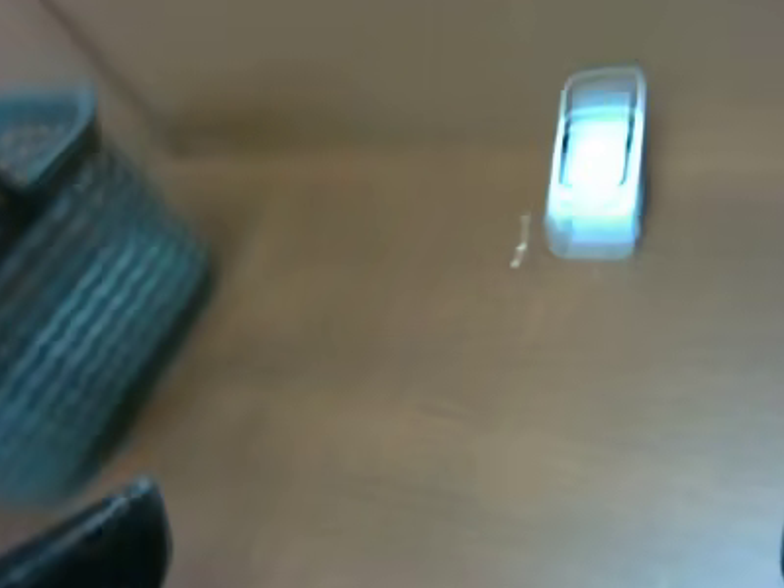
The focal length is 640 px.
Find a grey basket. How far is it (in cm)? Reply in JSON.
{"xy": [22, 314], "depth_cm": 61.3}
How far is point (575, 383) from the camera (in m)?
0.589
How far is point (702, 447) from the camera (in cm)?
51.6
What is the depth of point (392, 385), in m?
0.660
